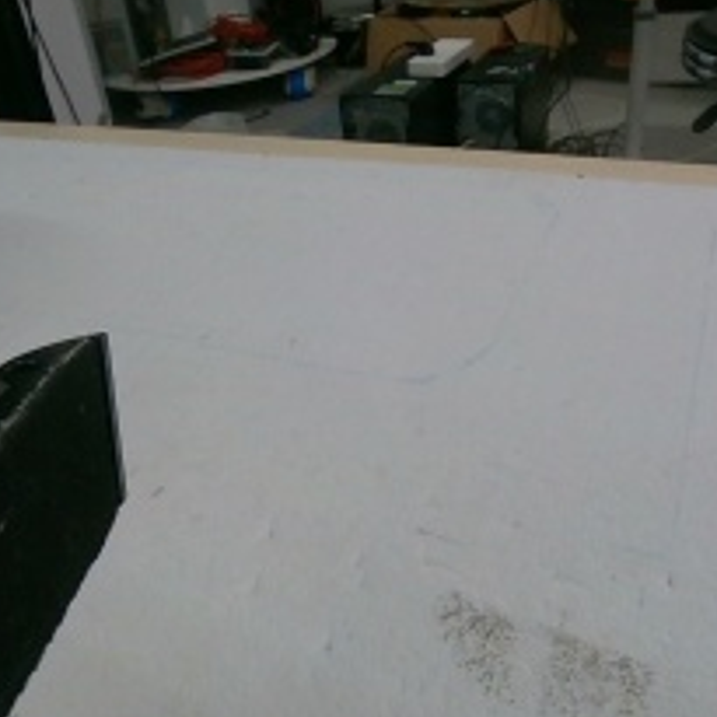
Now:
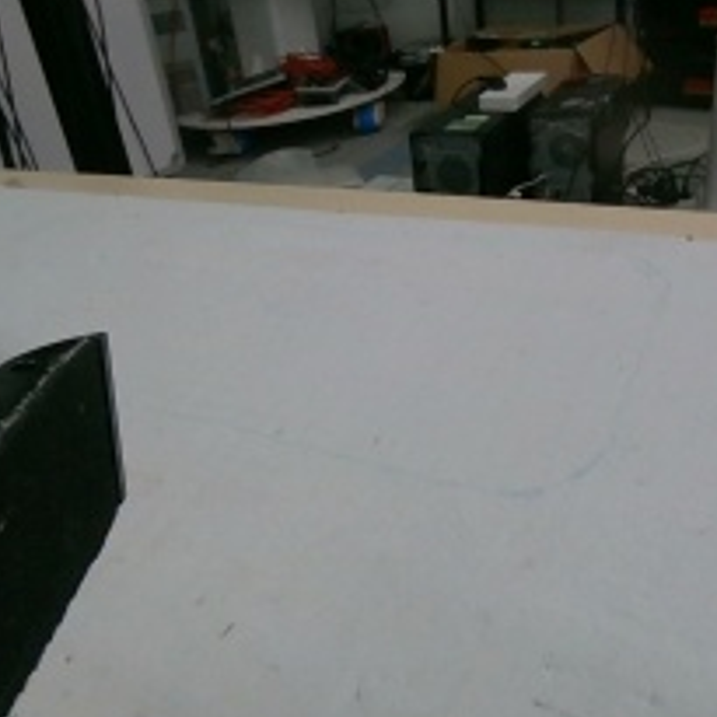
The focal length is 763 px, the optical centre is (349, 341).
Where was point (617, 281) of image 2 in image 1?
[514, 211]
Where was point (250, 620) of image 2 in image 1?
[178, 484]
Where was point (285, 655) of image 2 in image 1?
[209, 509]
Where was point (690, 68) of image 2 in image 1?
[612, 41]
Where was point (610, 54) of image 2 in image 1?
[534, 24]
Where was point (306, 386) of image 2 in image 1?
[230, 301]
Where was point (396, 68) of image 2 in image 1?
[328, 33]
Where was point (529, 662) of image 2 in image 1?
[418, 504]
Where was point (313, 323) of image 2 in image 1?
[237, 249]
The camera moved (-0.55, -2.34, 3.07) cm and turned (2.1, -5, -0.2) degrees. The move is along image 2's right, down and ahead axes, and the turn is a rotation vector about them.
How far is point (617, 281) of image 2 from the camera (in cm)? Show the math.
Same point in image 1: (514, 211)
Lens distortion: small
Without the rotation = (514, 211) rotated by (-2.1, 5, 0.2) degrees = (585, 238)
Disparity in y = 238 − 281 = -43 px
Pixels from centre = 238 − 341 = -103 px
Depth = (focal length × move down − pixels from centre × move ahead) / disparity = (763 × (-2.34) − (-103) × 3.07) / (-43) = (-1785.42 − (-316.21)) / (-43) = -1469.21 / (-43) = 34.2 cm
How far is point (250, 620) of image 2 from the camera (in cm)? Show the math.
Same point in image 1: (178, 484)
Lens distortion: small
Without the rotation = (178, 484) rotated by (-2.1, 5, 0.2) degrees = (245, 510)
Disparity in y = 510 − 620 = -110 px
Pixels from centre = 510 − 341 = 169 px
Depth = (focal length × move down − pixels from centre × move ahead) / disparity = (763 × (-2.34) − 169 × 3.07) / (-110) = (-1785.42 − 518.83) / (-110) = -2304.25 / (-110) = 20.9 cm
